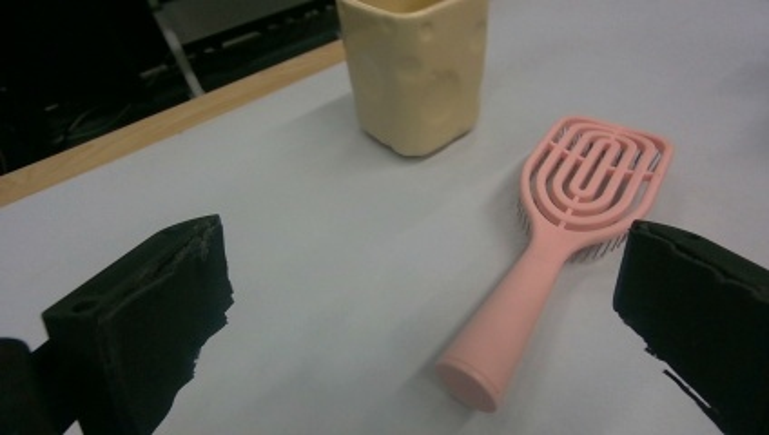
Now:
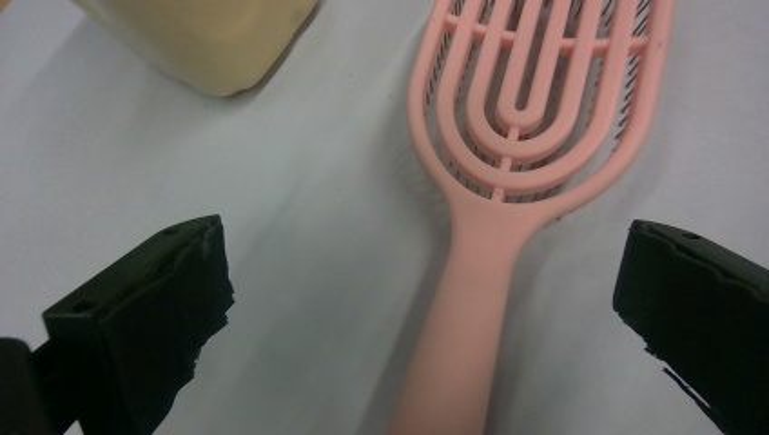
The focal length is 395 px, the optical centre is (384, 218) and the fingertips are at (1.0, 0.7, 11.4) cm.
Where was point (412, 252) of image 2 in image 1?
[493, 263]
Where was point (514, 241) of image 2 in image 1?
[567, 248]
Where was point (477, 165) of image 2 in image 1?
[553, 208]
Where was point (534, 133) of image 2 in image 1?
[587, 200]
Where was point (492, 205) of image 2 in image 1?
[557, 229]
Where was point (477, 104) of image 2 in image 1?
[559, 182]
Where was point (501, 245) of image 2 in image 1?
[559, 248]
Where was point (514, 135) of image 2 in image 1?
[576, 199]
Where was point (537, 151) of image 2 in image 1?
[588, 208]
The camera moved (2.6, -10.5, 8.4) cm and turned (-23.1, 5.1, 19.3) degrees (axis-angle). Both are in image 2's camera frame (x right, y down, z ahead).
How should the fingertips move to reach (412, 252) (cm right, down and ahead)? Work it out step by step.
Same point in image 1: (493, 263)
Lens distortion: small
Without the rotation = (493, 263) rotated by (23.1, -5.1, -19.3) degrees = (442, 69)
Shift in y = 69 − 252 = -183 px
Pixels from centre = 69 − 218 = -149 px
Depth = (focal length × move down − pixels from centre × move ahead) ÷ shift = (395 × (-10.5) − (-149) × 8.4) ÷ (-183) = (-4147.5 − (-1251.6)) ÷ (-183) = -2895.9 ÷ (-183) = 15.8 cm
Right of the camera = (x − centre x) × depth ÷ focal length = (412 − 384) × 15.8 ÷ 395 = 1.1 cm
Down from the camera = (y − centre y) × depth ÷ focal length = (252 − 218) × 15.8 ÷ 395 = 1.4 cm
From the fingertips = (right, down, depth) − fingertips = (1.1, 1.4, 15.8) − (1.0, 0.7, 11.4) = (0.1, 0.7, 4.4) cm
Would the fingertips close on that exact spot? no
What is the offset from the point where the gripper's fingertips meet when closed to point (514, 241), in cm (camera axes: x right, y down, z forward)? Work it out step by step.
Same point in image 1: (567, 248)
Lens distortion: small
Without the rotation = (567, 248) rotated by (23.1, -5.1, -19.3) degrees = (511, 27)
Shift in y = 27 − 241 = -214 px
Pixels from centre = 27 − 218 = -191 px
Depth = (focal length × move down − pixels from centre × move ahead) ÷ shift = (395 × (-10.5) − (-191) × 8.4) ÷ (-214) = (-4147.5 − (-1604.4)) ÷ (-214) = -2543.1 ÷ (-214) = 11.9 cm
Right of the camera = (x − centre x) × depth ÷ focal length = (514 − 384) × 11.9 ÷ 395 = 3.9 cm
Down from the camera = (y − centre y) × depth ÷ focal length = (241 − 218) × 11.9 ÷ 395 = 0.7 cm
From the fingertips = (right, down, depth) − fingertips = (3.9, 0.7, 11.9) − (1.0, 0.7, 11.4) = (2.9, 0.0, 0.5) cm
Would the fingertips close on that exact spot? maybe
